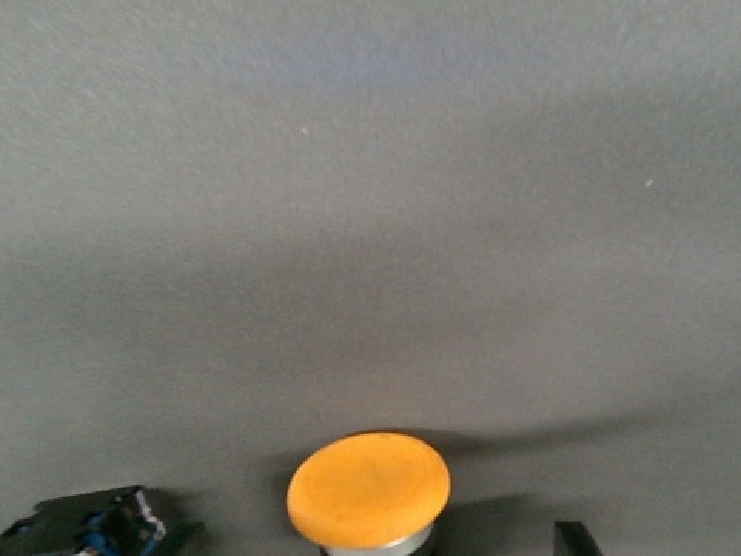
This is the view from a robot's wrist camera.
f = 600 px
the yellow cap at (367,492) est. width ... 0.040 metres
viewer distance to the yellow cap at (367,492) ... 0.144 metres
